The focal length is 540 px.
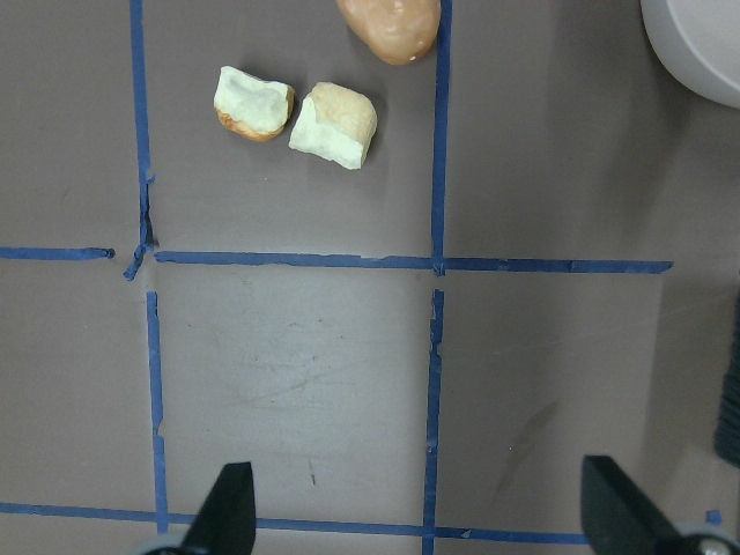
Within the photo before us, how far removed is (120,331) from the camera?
1.501 ft

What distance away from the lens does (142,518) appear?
1.595ft

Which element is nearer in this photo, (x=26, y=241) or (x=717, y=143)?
(x=717, y=143)

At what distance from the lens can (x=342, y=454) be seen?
0.466 m

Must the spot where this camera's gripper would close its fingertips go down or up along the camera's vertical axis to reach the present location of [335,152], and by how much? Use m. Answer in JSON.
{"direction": "up", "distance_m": 0.150}

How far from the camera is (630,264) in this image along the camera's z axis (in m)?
0.426

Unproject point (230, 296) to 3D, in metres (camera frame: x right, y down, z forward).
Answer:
(-0.119, 0.014, 0.448)

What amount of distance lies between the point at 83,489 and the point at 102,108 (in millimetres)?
336

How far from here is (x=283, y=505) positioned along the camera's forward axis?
47.6 cm

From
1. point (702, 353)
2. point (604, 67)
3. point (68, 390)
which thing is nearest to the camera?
point (604, 67)

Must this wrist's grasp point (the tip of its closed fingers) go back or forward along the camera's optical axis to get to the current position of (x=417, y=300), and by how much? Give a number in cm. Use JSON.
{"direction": "forward", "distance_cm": 28.0}

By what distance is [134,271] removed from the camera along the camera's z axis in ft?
1.469

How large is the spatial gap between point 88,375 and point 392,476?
0.915 feet

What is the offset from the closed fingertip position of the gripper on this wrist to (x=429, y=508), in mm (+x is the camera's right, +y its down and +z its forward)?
(37, 143, 309)

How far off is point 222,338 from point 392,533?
0.228m

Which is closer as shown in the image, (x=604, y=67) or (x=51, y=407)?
(x=604, y=67)

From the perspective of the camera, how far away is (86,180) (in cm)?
43.9

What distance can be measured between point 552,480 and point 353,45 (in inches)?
15.47

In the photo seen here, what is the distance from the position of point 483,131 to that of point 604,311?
6.85 inches

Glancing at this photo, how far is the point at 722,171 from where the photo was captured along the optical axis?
0.411 meters

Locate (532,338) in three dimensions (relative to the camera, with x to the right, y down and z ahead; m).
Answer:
(0.131, 0.048, 0.440)

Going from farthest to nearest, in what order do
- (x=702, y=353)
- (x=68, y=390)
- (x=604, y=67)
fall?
1. (x=68, y=390)
2. (x=702, y=353)
3. (x=604, y=67)

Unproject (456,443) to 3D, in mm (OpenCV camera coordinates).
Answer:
(71, 140, 459)

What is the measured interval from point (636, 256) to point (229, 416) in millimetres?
363

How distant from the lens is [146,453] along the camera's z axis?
0.475 m

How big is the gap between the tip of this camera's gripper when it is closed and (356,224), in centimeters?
29.3

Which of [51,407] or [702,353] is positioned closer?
[702,353]
